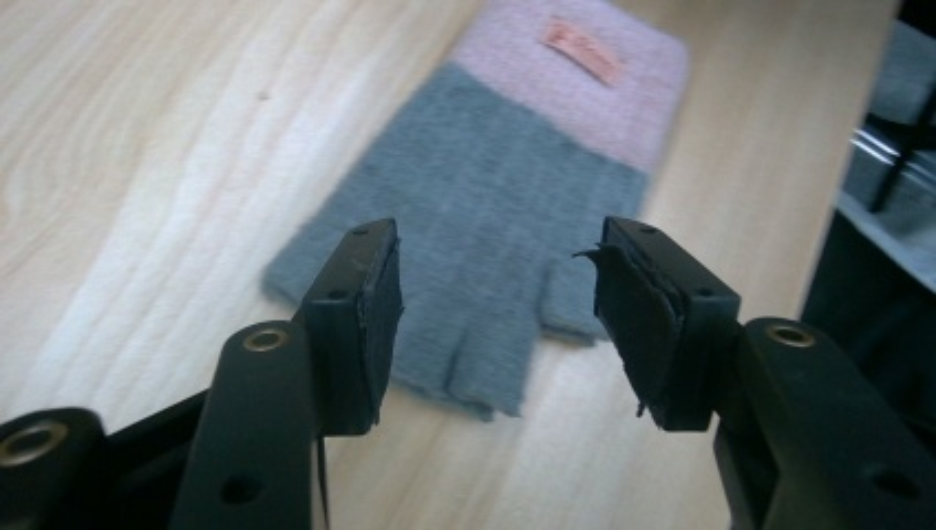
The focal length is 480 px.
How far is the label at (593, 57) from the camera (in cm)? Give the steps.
True span ≈ 3.9 cm
Opposite edges: (549, 27), (620, 75)
Span in the image = sqrt((620 - 549)^2 + (75 - 27)^2) = 86 px
Distance from the camera = focal length * true span / span in the image = 480 * 3.9 / 86 = 21.8 cm
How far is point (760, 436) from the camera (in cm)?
6.7
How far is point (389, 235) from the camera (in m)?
0.100
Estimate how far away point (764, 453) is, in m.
0.066
